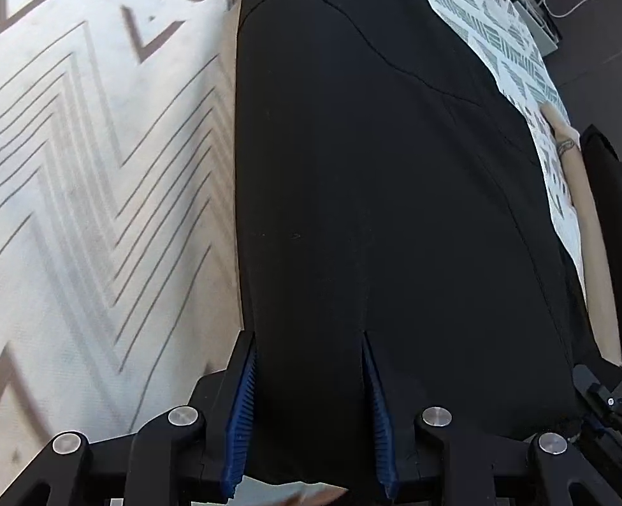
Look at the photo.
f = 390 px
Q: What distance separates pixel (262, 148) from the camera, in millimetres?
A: 129 mm
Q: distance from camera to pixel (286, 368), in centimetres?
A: 10.5 cm
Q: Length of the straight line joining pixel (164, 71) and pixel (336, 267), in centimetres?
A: 14.0 cm
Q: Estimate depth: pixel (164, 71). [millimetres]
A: 175 mm
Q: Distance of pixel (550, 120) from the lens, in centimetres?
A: 56.0 cm
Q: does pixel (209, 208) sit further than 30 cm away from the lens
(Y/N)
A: N
